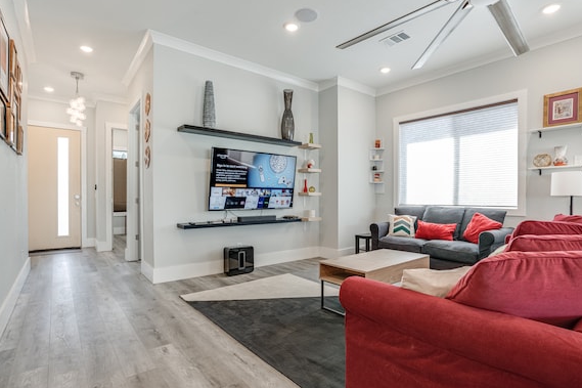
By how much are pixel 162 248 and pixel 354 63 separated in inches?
145

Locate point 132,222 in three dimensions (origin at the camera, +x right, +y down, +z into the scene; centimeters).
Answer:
(-252, 46, 505)

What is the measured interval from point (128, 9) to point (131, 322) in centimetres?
308

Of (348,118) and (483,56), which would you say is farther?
(348,118)

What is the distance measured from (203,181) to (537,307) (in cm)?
381

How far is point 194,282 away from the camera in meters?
3.90

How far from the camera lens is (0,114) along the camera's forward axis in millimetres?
2435

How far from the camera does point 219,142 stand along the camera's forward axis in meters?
4.38

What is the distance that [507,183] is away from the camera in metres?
4.27

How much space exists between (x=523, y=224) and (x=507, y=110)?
327 centimetres

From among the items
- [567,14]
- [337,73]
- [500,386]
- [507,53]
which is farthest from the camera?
[337,73]

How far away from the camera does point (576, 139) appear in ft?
12.1

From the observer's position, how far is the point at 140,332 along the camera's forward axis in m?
2.47

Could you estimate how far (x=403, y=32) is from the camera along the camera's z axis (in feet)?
12.1

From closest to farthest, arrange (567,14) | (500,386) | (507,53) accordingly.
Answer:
(500,386)
(567,14)
(507,53)

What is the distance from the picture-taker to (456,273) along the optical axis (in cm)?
137

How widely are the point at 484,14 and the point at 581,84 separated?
147cm

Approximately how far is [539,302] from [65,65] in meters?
5.87

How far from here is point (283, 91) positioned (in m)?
5.02

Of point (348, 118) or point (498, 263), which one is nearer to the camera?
point (498, 263)

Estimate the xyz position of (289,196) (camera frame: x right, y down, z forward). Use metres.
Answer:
(-0.02, 0.03, 5.09)

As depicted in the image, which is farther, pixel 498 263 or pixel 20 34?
pixel 20 34

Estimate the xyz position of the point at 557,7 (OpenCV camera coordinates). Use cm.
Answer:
(274, -191, 327)
